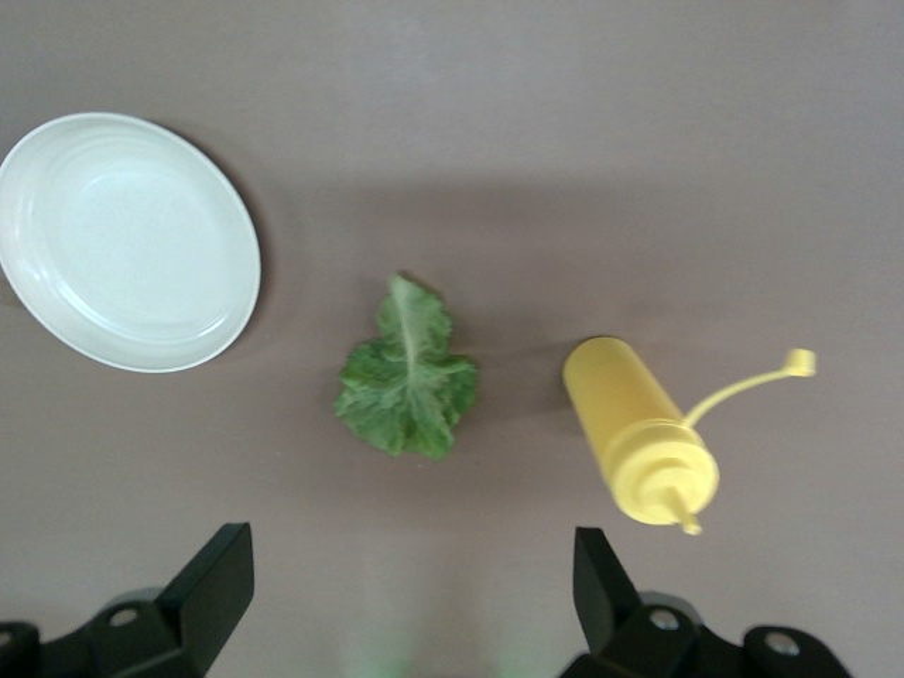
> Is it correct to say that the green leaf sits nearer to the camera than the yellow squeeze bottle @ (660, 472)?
No
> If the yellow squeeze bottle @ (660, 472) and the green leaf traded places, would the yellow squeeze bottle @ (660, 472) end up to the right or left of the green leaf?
Left
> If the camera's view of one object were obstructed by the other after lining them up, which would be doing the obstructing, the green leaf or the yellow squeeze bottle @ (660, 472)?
The yellow squeeze bottle
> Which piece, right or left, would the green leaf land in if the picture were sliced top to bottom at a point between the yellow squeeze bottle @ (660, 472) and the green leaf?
Left
